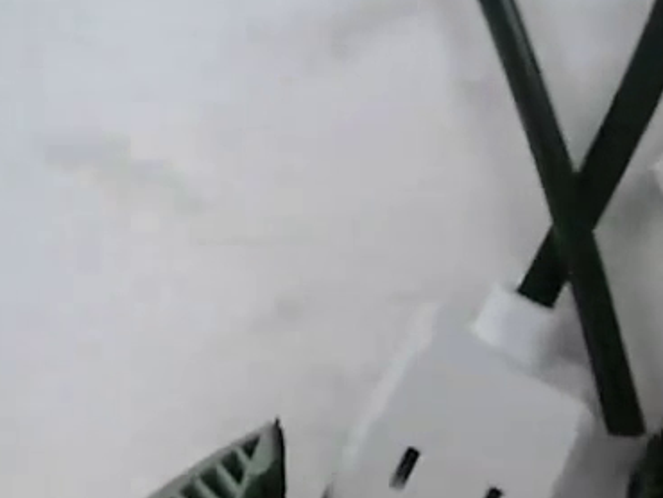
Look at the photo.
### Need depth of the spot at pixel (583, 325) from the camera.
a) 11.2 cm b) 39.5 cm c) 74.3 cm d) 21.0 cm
a

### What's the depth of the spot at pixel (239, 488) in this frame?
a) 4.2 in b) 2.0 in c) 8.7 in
a

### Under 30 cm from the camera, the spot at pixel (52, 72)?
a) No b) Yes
b

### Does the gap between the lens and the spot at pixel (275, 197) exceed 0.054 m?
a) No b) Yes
b

